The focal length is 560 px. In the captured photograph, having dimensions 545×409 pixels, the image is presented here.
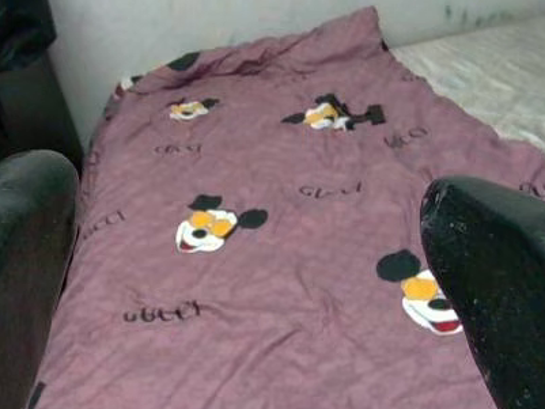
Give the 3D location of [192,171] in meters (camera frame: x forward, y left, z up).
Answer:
(0.961, 0.142, 0.057)

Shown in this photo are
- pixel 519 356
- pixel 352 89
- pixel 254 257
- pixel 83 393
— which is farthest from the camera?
pixel 352 89

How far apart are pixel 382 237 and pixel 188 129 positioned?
516 millimetres

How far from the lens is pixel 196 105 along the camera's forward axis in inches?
47.10

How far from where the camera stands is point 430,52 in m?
1.326

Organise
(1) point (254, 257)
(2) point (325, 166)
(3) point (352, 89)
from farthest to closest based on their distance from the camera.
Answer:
1. (3) point (352, 89)
2. (2) point (325, 166)
3. (1) point (254, 257)

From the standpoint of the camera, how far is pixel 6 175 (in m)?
0.081

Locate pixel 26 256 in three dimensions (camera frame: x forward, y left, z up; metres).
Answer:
(0.073, 0.033, -0.007)

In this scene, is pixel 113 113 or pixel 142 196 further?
pixel 113 113

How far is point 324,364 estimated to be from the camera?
1.919 feet

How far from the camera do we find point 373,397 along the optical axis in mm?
541

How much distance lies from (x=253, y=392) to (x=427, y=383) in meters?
0.165

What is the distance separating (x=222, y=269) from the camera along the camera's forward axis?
2.413 feet

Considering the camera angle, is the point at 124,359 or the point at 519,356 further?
the point at 124,359

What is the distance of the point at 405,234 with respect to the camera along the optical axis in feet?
2.429

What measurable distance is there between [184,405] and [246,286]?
0.176m

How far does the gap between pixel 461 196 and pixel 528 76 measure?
1.159 metres

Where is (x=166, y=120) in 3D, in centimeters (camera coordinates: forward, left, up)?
(115.4, 22.7, 17.9)

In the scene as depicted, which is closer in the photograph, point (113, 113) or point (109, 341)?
point (109, 341)

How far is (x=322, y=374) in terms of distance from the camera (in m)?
0.575

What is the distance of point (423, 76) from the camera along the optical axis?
3.978ft

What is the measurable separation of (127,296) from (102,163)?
1.340 ft

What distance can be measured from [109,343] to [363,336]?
0.293 m
